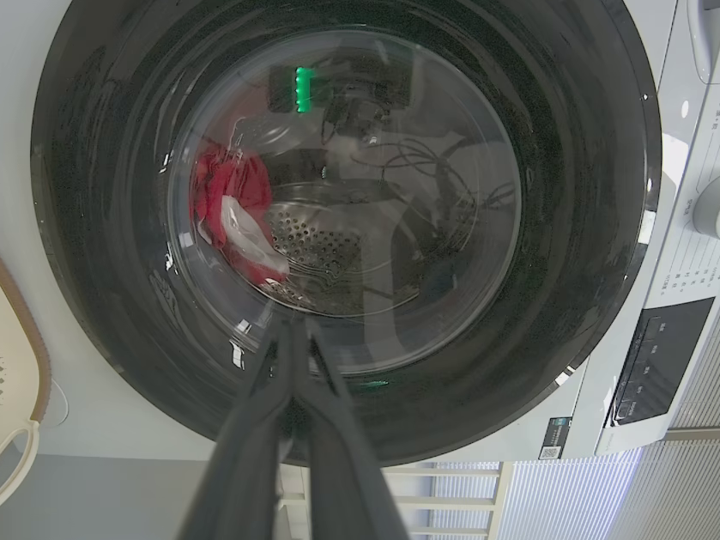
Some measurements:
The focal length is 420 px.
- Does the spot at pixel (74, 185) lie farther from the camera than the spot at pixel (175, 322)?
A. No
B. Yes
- A. No
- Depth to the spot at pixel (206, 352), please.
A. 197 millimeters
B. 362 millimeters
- B. 362 millimeters
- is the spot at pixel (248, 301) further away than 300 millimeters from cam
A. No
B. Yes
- B. Yes
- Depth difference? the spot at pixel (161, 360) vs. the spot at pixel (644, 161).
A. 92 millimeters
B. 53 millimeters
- B. 53 millimeters
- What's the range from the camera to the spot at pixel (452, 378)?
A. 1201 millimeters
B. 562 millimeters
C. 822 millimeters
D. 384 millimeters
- D. 384 millimeters
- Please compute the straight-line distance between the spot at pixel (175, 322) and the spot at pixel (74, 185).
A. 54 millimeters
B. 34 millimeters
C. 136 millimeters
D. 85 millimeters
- C. 136 millimeters
